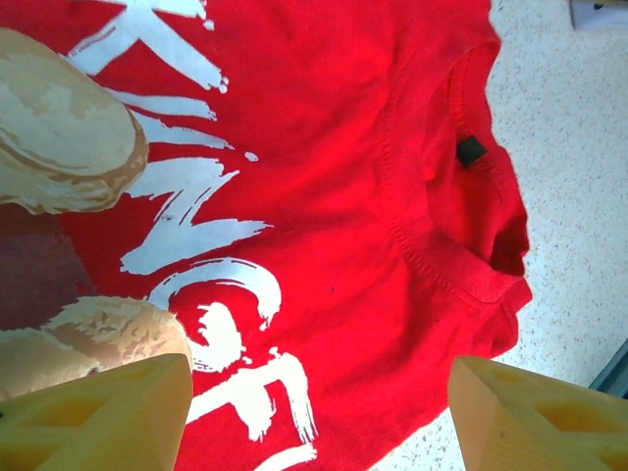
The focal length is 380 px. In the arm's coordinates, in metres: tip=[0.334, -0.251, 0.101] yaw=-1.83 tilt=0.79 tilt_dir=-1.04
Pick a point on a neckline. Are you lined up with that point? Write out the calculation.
Neckline: at (461, 265)
Spot straight below the gripper: (218, 330)
Offset right in the image ~ 0.137 m
Offset up in the image ~ 0.025 m
Image right, in the arm's axes = (cos(yaw), sin(yaw)) = (cos(-1.83), sin(-1.83)) = (-0.256, -0.967)
Image up, in the arm's axes = (-sin(yaw), cos(yaw)) = (0.967, -0.256)
Move = offset right * image right + offset up * image up = 0.137 * (-0.256, -0.967) + 0.025 * (0.967, -0.256) = (-0.011, -0.139) m
New position = tip + move = (0.334, -0.251) + (-0.011, -0.139) = (0.323, -0.390) m
Length of the move = sqrt((-0.011)**2 + (-0.139)**2) = 0.139 m
Lined up (within 0.02 m)? 0.139 >= 0.02, so no
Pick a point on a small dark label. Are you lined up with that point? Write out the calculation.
Small dark label: at (472, 149)
Spot straight below the gripper: (218, 330)
Offset right in the image ~ 0.161 m
Offset up in the image ~ 0.098 m
Image right, in the arm's axes = (cos(yaw), sin(yaw)) = (cos(-1.83), sin(-1.83)) = (-0.256, -0.967)
Image up, in the arm's axes = (-sin(yaw), cos(yaw)) = (0.967, -0.256)
Move = offset right * image right + offset up * image up = 0.161 * (-0.256, -0.967) + 0.098 * (0.967, -0.256) = (0.054, -0.181) m
New position = tip + move = (0.334, -0.251) + (0.054, -0.181) = (0.388, -0.432) m
Length of the move = sqrt(0.054**2 + (-0.181)**2) = 0.189 m
Lined up (within 0.02 m)? 0.189 >= 0.02, so no
